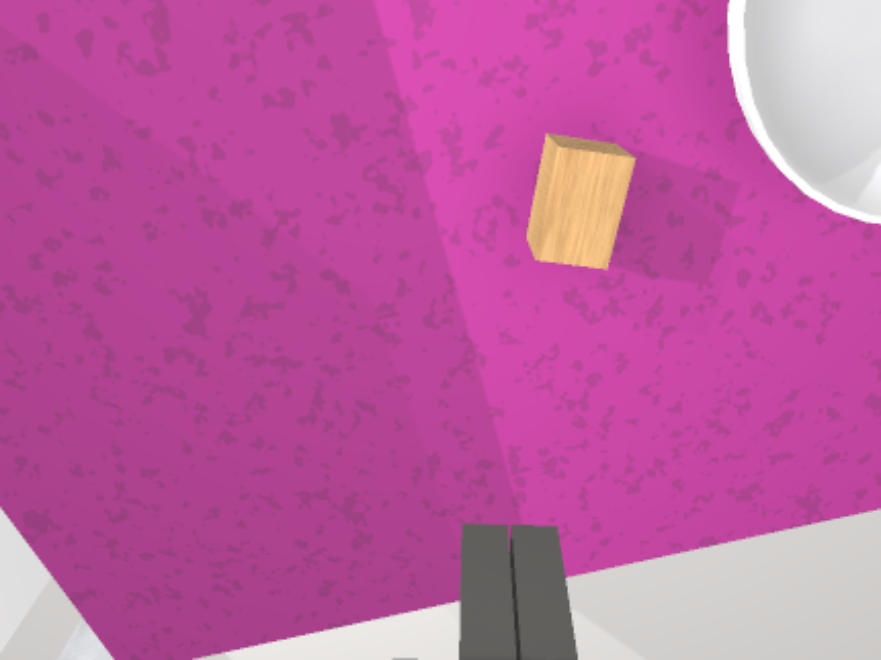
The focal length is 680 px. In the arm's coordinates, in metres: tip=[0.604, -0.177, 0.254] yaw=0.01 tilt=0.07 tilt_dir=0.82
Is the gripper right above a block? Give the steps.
Block: pixel (578, 201)
Going straight down, the gripper lands at: (463, 227)
Offset right in the picture ≈ 0.049 m
Offset up in the picture ≈ 0.022 m
Picture right, in the arm's axes = (cos(yaw), sin(yaw)) = (cos(0.01), sin(0.01)) = (1.000, 0.010)
Picture up, in the arm's axes = (-sin(yaw), cos(yaw)) = (-0.010, 1.000)
Move = offset right * picture right + offset up * picture up = 0.049 * (1.000, 0.010) + 0.022 * (-0.010, 1.000) = (0.049, 0.022) m
New position = tip + move = (0.604, -0.177) + (0.049, 0.022) = (0.653, -0.155) m
Distance to move = sqrt(0.049^2 + 0.022^2) = 0.054 m
Lined up (within 0.02 m)? 0.054 >= 0.02, so no
